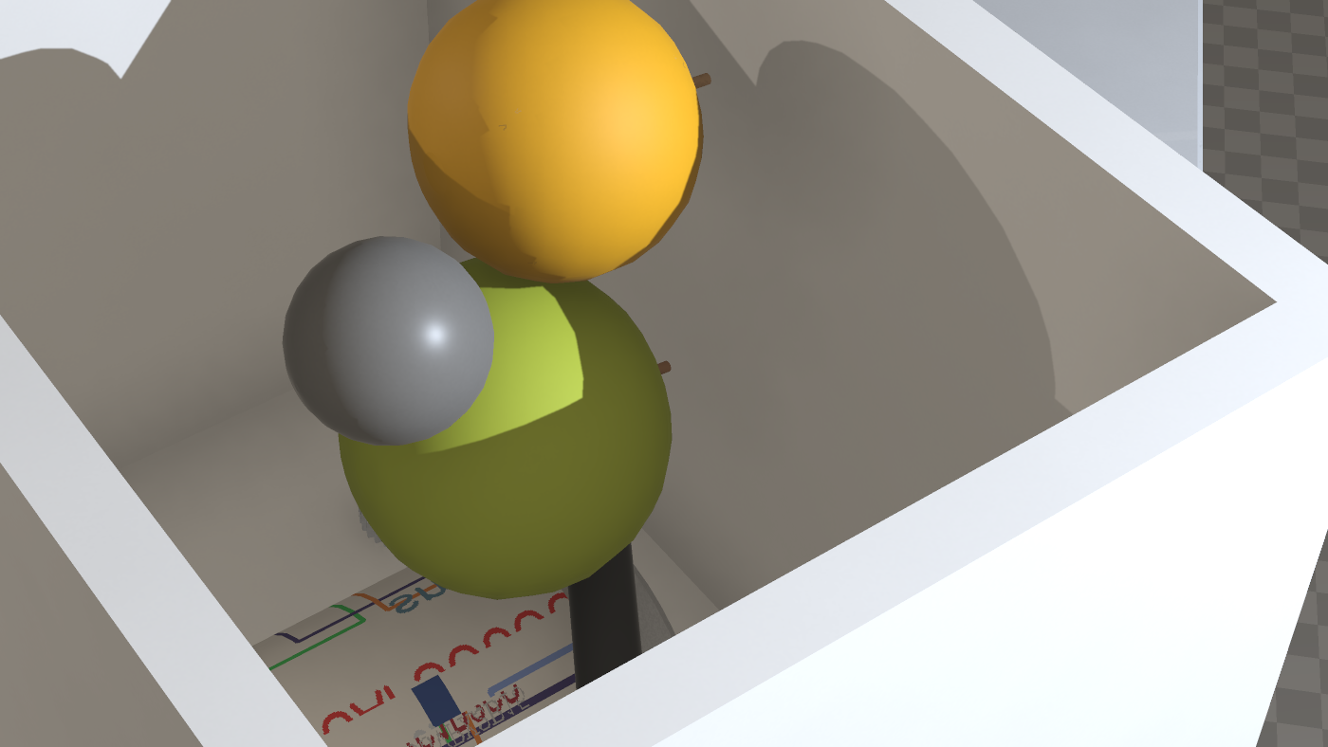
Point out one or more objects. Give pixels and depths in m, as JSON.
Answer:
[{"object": "ball", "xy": [388, 340], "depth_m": 0.433}]

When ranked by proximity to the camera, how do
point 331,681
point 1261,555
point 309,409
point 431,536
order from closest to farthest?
point 1261,555 → point 309,409 → point 431,536 → point 331,681

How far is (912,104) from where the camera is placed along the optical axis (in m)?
0.455

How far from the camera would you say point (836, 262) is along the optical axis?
0.501m

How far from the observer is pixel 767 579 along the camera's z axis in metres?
0.591

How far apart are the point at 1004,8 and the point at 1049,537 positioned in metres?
0.486

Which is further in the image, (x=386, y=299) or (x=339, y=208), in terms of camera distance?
(x=339, y=208)

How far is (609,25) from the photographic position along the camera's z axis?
1.493 ft

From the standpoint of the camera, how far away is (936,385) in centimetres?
48.8

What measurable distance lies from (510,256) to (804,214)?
73mm

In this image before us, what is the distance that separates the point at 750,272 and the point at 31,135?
17.6 centimetres

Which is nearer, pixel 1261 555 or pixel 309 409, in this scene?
pixel 1261 555

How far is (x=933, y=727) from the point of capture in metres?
0.376

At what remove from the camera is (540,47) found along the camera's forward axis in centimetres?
44.9

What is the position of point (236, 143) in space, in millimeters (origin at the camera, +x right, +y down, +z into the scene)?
(-109, -59, 607)

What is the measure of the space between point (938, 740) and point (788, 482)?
18.4 centimetres

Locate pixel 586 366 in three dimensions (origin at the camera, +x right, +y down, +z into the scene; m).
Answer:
(-0.015, -0.001, 0.474)

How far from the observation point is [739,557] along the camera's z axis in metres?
0.599
